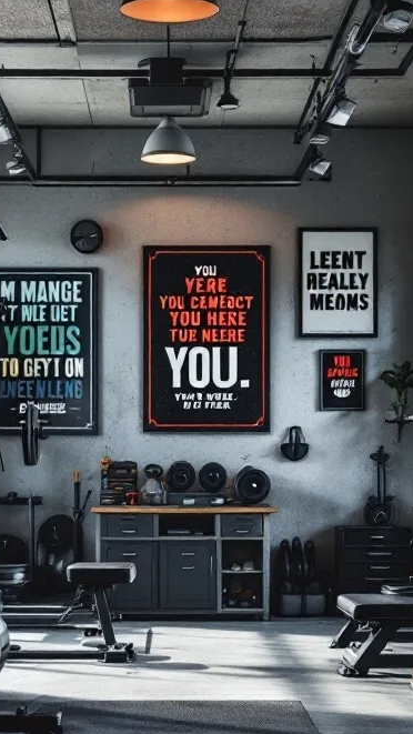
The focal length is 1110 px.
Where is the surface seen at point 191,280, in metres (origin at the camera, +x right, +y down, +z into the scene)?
(-0.13, -0.73, 9.40)

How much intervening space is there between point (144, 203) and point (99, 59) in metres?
1.91

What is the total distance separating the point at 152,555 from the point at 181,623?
59 centimetres

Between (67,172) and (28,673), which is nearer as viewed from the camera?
(28,673)

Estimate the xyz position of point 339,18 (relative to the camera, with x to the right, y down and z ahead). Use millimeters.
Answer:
(818, -2153, 7028)

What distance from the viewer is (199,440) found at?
933 cm

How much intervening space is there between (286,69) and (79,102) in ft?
5.69

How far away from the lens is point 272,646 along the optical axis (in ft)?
23.9

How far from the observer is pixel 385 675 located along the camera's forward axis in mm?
6133

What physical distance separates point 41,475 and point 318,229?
3.12m

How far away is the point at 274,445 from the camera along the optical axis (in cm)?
932

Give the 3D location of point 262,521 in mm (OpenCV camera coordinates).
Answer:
(441, 1211, 8651)

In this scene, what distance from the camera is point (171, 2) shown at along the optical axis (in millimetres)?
4779

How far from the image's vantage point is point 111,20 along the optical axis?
6.99 m

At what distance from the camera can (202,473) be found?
30.0 feet

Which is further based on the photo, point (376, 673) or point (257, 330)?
point (257, 330)

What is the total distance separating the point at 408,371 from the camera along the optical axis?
360 inches

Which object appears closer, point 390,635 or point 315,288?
point 390,635

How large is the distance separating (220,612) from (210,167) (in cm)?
373

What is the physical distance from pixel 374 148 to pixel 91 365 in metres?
3.03

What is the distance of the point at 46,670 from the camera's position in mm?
6291
